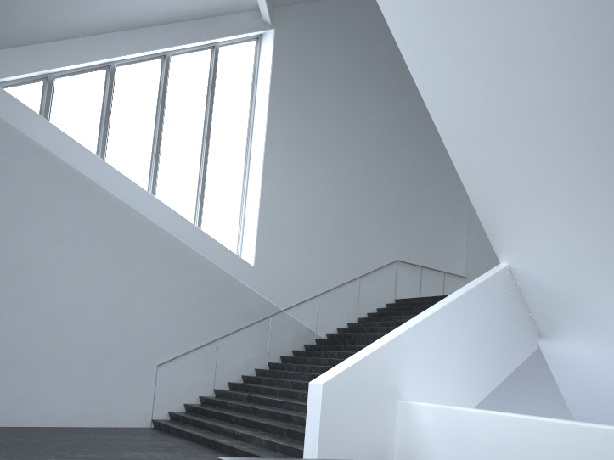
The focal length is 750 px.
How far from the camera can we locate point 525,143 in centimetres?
1109

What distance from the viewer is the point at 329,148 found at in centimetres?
1963

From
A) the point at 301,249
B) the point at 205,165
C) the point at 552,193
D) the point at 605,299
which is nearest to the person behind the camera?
the point at 552,193

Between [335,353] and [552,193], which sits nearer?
[552,193]

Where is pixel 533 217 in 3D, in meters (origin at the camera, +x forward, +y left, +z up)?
(12.39, -3.73, 0.20)

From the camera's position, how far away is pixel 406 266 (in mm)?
21459

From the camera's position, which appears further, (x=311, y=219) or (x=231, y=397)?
(x=311, y=219)

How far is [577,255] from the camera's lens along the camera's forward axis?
12.2 metres

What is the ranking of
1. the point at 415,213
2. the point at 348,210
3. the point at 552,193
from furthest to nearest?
the point at 415,213 → the point at 348,210 → the point at 552,193

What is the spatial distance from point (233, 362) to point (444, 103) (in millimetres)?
7984

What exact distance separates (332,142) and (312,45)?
8.18 ft

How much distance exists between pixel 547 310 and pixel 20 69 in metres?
10.9

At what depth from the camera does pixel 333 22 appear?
2009 cm

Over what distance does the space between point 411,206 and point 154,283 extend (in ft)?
29.3

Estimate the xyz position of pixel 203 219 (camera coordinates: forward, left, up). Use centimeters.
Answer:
(1740, 239, 24)

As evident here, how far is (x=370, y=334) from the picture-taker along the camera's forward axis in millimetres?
17192

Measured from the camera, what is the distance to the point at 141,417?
15.2m

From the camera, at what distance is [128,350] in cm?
1509

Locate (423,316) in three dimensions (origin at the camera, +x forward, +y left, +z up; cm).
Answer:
(1181, -183, -136)

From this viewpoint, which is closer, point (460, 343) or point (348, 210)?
point (460, 343)

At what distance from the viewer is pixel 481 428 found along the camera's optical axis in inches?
365

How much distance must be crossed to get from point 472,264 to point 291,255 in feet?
24.2

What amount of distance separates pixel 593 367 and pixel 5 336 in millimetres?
11131
